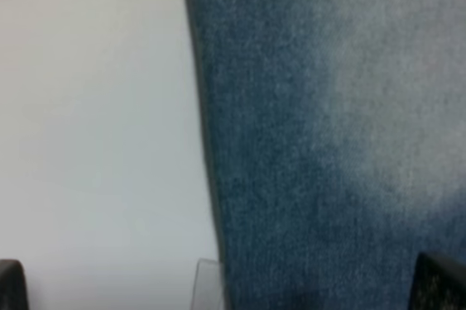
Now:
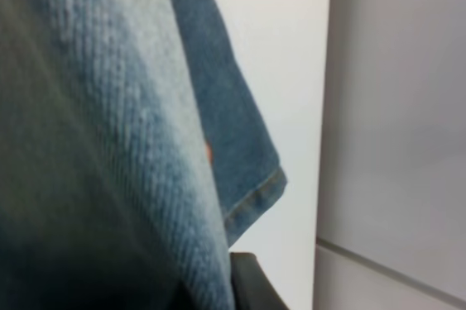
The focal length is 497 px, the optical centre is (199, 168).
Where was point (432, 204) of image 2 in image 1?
out of view
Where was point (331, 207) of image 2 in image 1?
out of view
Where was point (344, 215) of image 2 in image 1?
out of view
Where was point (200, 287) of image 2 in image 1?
moved
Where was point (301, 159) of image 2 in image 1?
out of view
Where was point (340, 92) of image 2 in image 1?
out of view
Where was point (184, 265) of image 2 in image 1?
moved
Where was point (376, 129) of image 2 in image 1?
out of view
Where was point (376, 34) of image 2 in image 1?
out of view
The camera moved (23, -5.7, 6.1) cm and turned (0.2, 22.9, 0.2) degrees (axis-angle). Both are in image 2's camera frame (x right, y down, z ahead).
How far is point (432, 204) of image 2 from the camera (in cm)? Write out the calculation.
Match in image 1: out of view, so can't triangulate
Estimated depth ≈ 26.6 cm
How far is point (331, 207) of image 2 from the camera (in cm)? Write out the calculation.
Match in image 1: out of view, so can't triangulate
Estimated depth ≈ 33.8 cm
